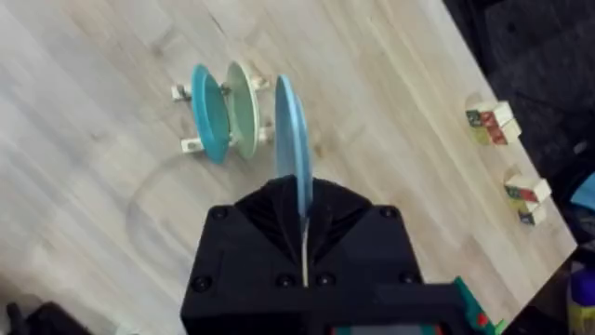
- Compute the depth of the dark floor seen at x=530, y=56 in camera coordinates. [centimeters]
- 171.6 centimeters.
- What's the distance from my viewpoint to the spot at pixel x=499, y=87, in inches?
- It's about 65.8 inches away.
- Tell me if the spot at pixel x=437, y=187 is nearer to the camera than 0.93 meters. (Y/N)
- Y
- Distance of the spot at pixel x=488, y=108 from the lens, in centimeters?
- I'd say 53.8 centimeters.
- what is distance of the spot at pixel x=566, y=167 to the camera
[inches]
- That's 73.5 inches.
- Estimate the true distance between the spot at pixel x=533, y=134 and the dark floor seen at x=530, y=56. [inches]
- It's about 15.7 inches.
